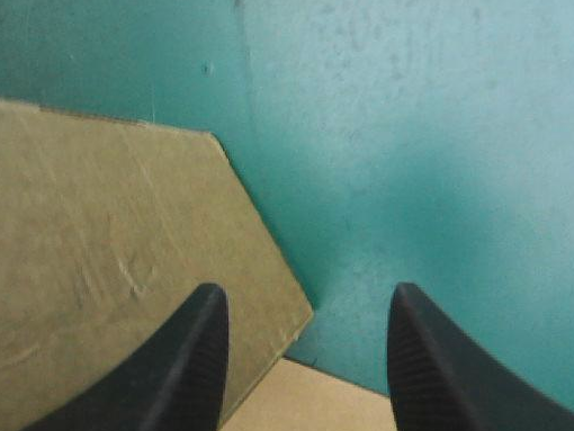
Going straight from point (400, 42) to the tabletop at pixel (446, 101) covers 1.3 inches.
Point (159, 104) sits 10.9 inches from the camera.
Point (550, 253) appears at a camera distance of 9.4 inches.
